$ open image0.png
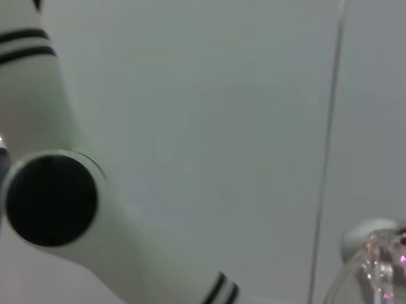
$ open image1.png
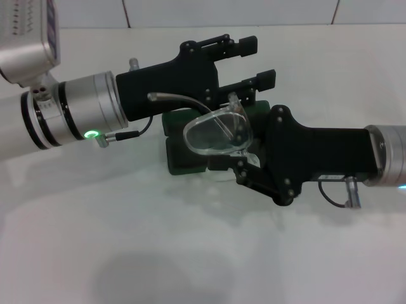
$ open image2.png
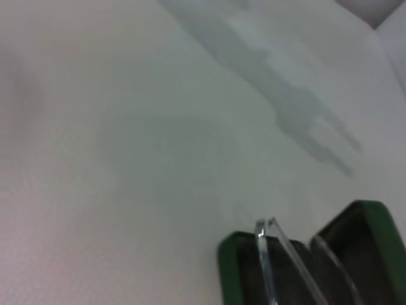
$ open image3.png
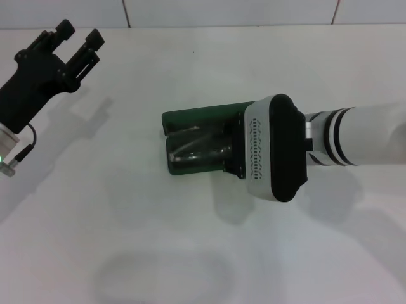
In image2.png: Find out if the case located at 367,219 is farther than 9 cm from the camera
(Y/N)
Y
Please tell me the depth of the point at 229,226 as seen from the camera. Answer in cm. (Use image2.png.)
23.7 cm
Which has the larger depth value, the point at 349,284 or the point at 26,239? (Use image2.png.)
the point at 349,284
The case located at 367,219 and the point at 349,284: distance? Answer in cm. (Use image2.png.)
3.7 cm
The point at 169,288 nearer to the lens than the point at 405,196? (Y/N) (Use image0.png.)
Y
